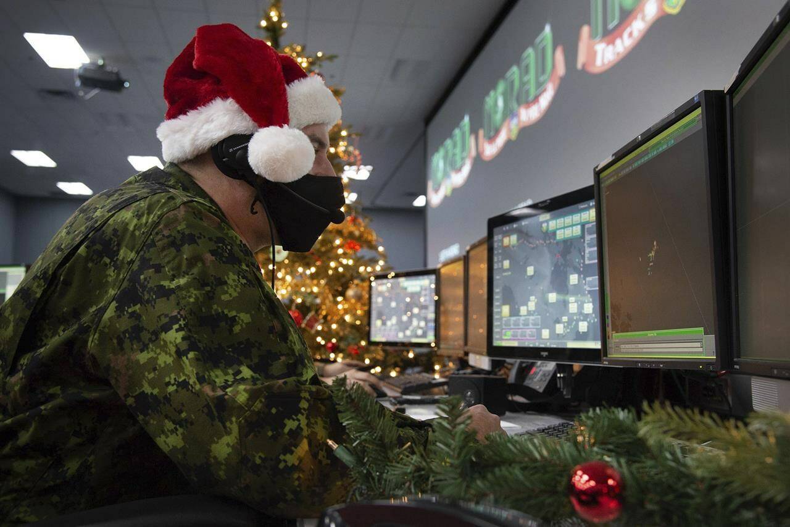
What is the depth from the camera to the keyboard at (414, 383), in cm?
208.2
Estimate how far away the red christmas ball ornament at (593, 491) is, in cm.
32.7
